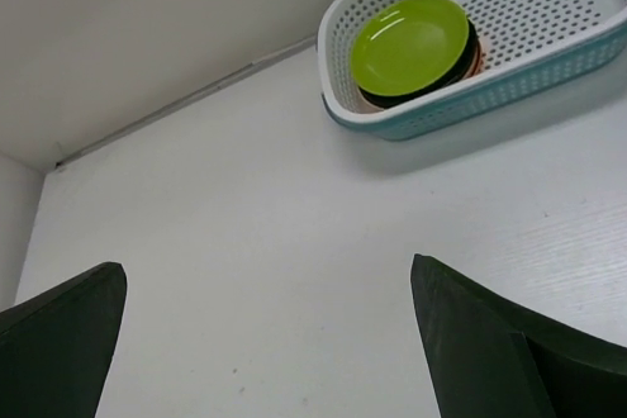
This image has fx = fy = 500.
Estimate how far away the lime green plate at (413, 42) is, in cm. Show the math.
Actual span ≈ 14.5 cm
Edges: (352, 74), (465, 17)
Apparent span = √((465 - 352)² + (74 - 17)²) = 127 px
Distance from the camera = focal length × actual span / apparent span = 500 × 14.5 / 127 = 57.1 cm
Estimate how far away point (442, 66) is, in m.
0.569
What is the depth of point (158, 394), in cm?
66.7
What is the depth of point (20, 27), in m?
0.793
